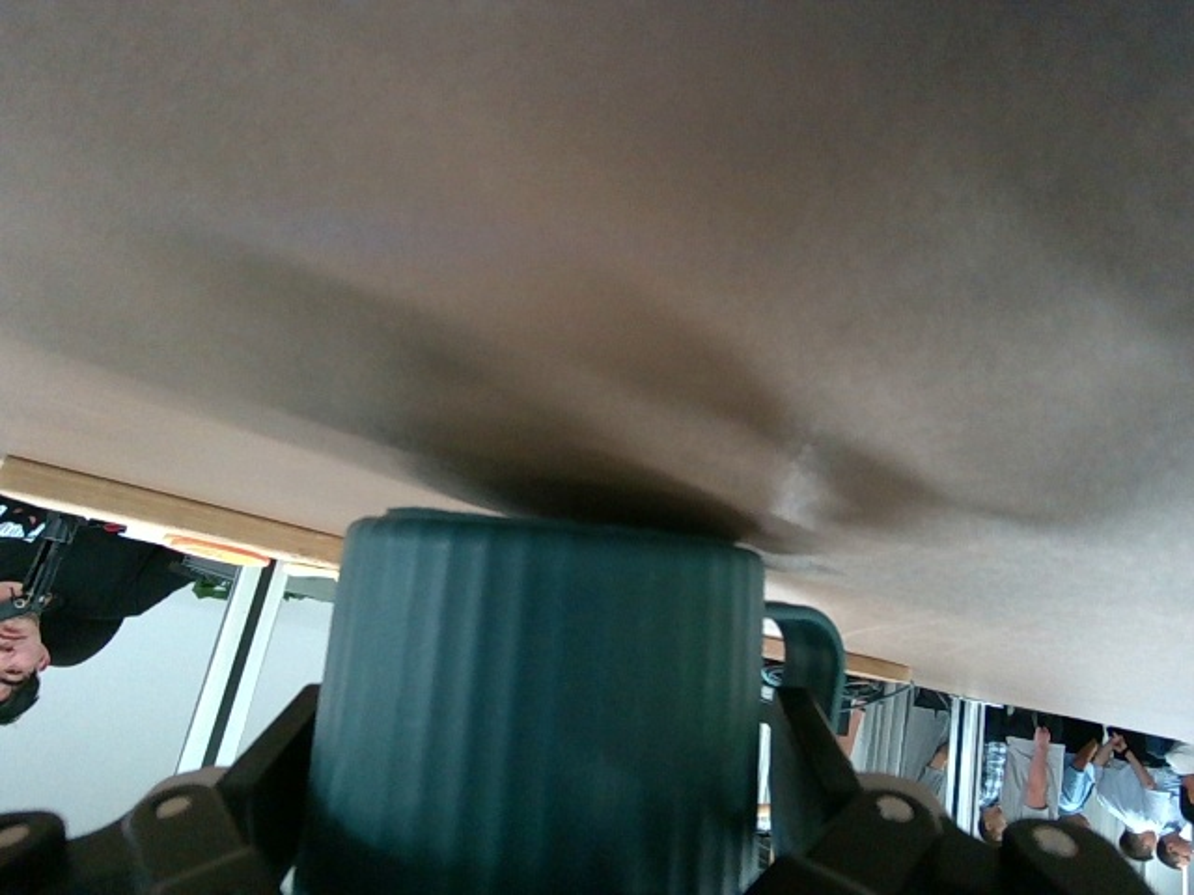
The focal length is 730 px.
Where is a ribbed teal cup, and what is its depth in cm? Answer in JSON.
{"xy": [530, 709], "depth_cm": 10.2}
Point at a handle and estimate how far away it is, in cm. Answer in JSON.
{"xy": [808, 644], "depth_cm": 17.1}
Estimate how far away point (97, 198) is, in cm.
6.7
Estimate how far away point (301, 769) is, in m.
0.130
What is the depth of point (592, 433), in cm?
10.8
